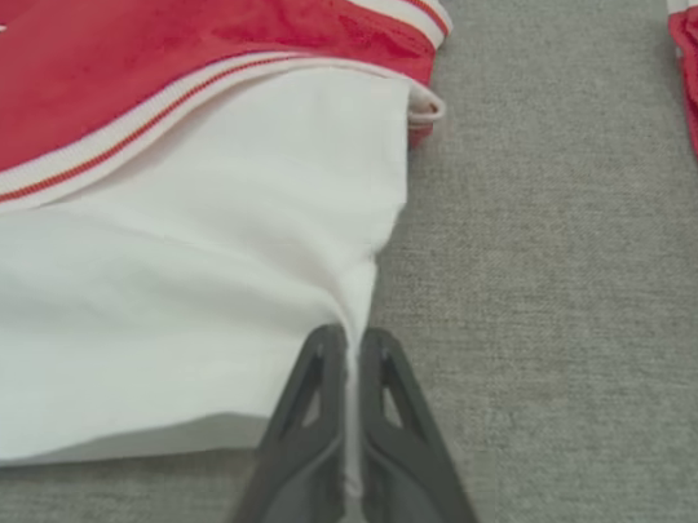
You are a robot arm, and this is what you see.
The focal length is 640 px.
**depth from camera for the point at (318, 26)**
206 millimeters

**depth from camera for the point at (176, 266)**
128 millimeters

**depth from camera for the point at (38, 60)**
182 millimeters

